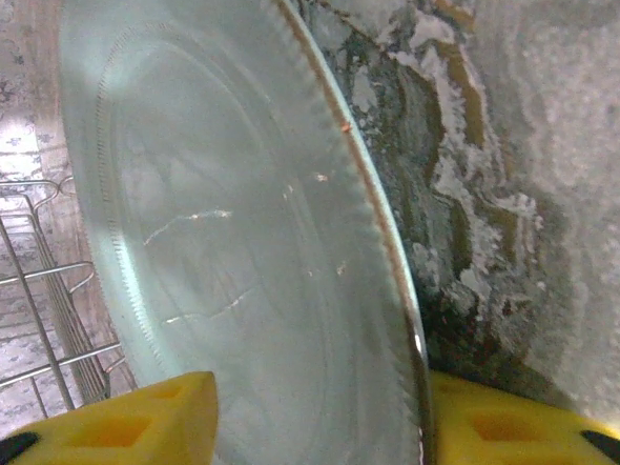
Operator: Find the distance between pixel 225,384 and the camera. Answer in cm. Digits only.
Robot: 16.7
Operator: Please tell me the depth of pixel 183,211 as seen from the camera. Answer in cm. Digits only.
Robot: 15.3
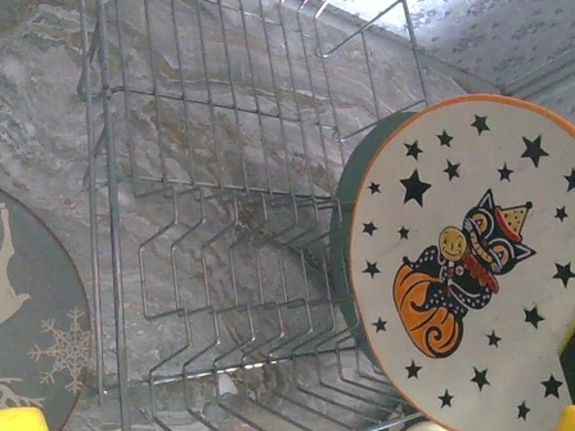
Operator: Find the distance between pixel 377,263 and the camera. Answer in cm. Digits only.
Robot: 39.5
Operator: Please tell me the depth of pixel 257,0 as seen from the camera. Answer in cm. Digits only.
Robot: 56.9
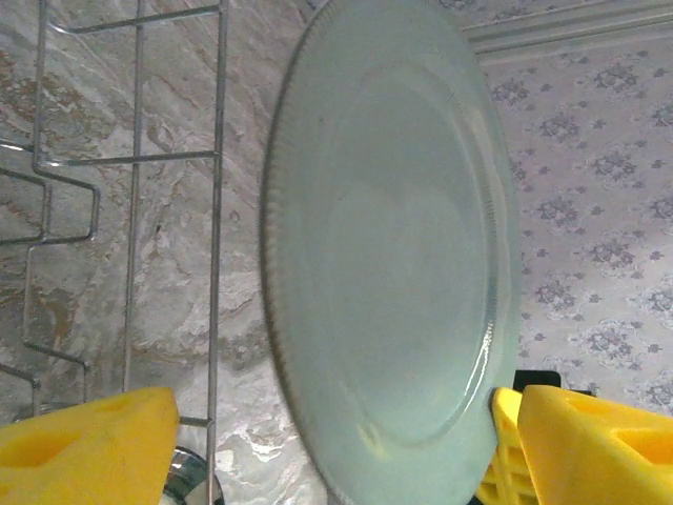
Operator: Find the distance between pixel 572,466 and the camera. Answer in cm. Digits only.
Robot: 7.2
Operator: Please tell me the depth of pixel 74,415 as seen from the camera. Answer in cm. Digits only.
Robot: 7.5
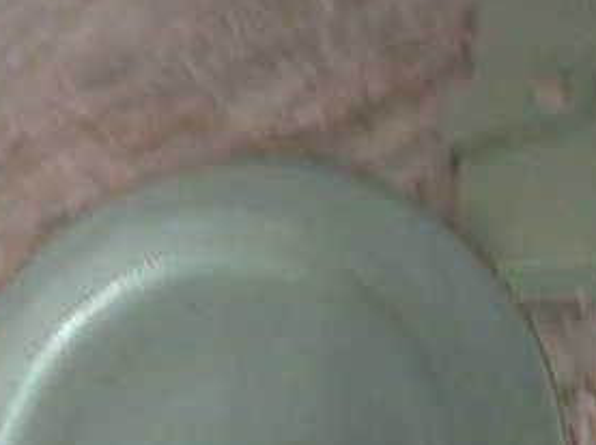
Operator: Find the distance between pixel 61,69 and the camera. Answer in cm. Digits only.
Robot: 37.5
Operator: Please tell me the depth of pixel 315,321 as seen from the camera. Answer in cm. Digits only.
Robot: 27.1
